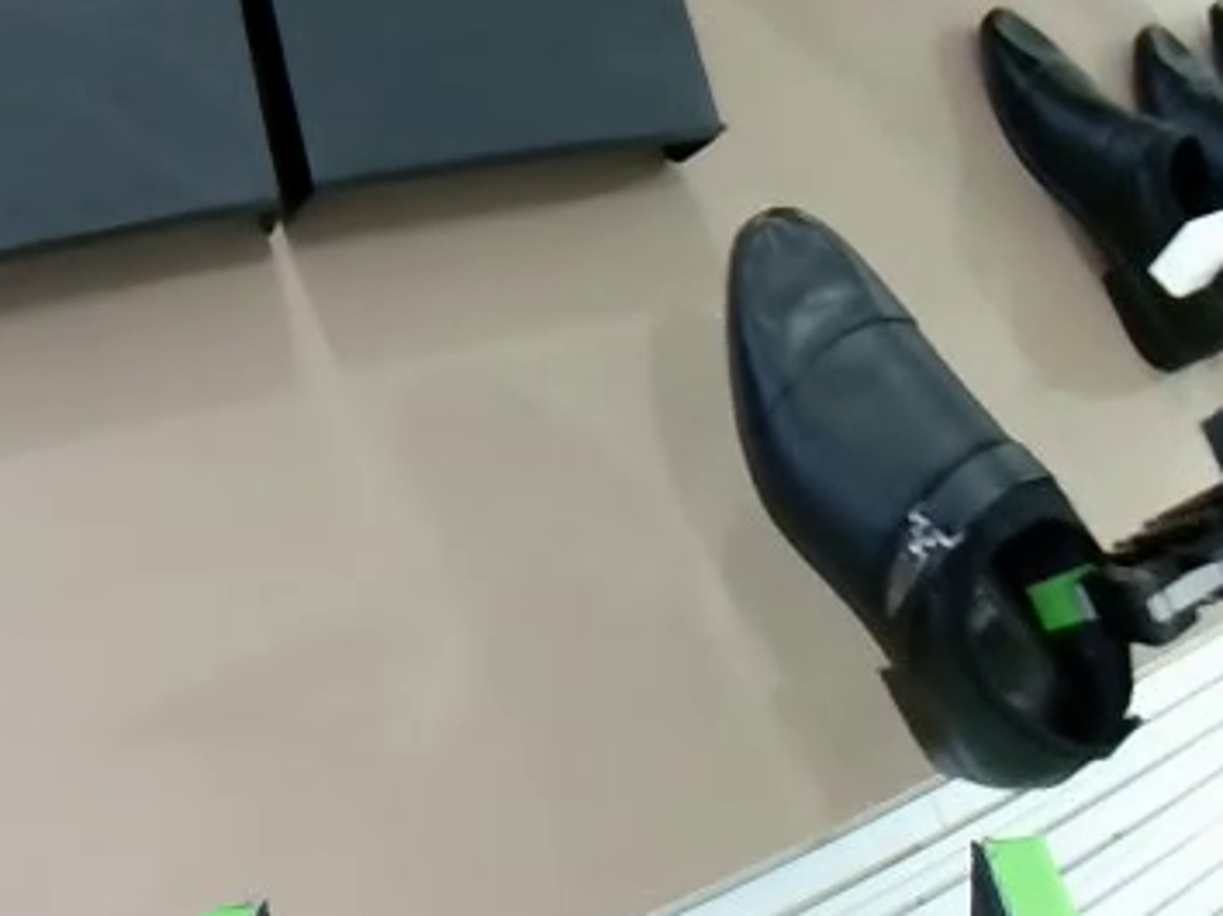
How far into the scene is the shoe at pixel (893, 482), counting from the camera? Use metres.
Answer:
around 0.493 metres
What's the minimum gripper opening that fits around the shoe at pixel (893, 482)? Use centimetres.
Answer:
around 9.6 centimetres
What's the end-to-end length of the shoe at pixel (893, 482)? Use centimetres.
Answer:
around 26.6 centimetres
